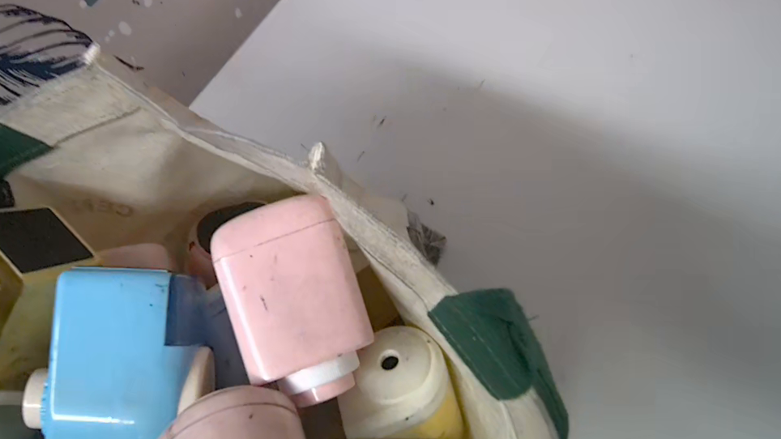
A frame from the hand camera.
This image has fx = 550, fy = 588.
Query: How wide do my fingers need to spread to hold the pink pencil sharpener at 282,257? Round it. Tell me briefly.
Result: Best guess: 5 cm.
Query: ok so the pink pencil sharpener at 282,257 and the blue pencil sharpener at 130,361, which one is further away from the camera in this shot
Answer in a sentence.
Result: The blue pencil sharpener is more distant.
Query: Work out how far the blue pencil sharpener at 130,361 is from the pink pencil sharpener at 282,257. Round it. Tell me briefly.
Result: 9 cm or so.
